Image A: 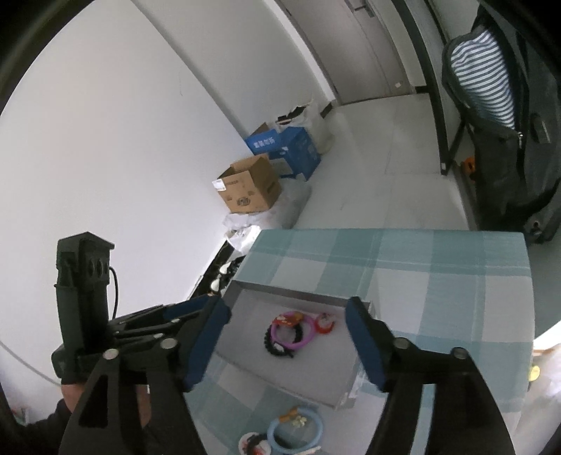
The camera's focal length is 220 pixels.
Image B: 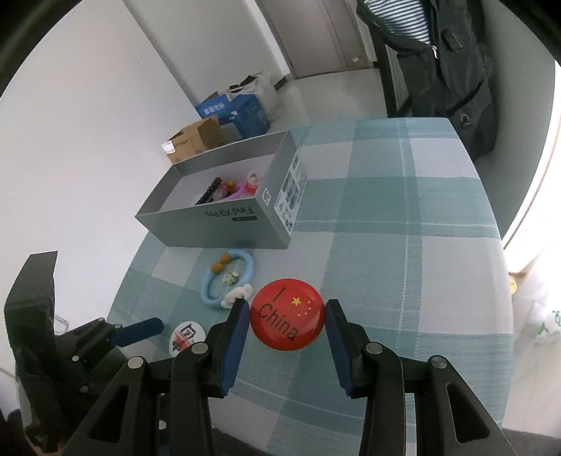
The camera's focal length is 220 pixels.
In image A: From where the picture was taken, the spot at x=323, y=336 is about 22.7 cm away.
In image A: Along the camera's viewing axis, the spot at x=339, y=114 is 184.6 cm out.
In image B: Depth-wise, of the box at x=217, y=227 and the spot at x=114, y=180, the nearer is the box at x=217, y=227.
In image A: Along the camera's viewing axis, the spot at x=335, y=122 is 172.0 cm out.
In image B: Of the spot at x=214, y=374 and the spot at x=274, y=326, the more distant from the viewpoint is the spot at x=274, y=326.
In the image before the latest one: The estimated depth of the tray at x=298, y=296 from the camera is 22.2 cm.
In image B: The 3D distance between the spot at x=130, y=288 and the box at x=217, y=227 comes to 18.1 cm.
